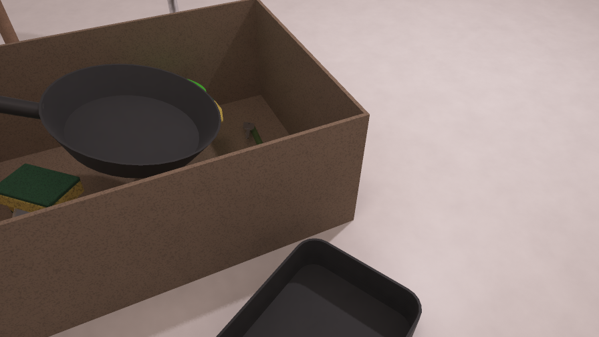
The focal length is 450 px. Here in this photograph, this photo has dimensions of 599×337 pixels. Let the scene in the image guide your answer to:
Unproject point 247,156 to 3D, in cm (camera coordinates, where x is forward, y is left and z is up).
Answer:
(55.0, 6.3, 1.5)

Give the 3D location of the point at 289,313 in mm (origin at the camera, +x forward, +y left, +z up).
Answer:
(628, 13, -202)

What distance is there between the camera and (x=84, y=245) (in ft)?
1.727

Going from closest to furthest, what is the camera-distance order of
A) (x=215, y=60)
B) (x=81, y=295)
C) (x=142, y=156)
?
(x=81, y=295) < (x=142, y=156) < (x=215, y=60)

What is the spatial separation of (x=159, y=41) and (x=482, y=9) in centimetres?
97.7

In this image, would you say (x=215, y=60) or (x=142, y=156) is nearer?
(x=142, y=156)

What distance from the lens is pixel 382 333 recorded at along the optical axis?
0.609 meters

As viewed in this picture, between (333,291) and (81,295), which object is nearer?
(81,295)

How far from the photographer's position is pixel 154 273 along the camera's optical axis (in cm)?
61.5

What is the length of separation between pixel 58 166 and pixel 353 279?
574mm

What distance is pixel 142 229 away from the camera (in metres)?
0.551

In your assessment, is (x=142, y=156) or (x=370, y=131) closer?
(x=142, y=156)

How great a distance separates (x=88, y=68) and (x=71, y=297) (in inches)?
13.10

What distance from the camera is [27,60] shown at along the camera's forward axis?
0.744 meters

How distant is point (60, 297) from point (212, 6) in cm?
54.5

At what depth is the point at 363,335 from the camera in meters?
0.607

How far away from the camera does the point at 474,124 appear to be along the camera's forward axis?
94.2cm

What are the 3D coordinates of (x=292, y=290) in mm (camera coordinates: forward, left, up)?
(654, 10, -177)

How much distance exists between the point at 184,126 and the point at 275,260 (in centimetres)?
25.1

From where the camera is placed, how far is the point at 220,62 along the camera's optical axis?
90.6 cm

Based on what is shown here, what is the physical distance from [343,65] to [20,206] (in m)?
0.756

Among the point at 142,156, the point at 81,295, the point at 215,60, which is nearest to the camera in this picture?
the point at 81,295

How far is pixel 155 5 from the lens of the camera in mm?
1325
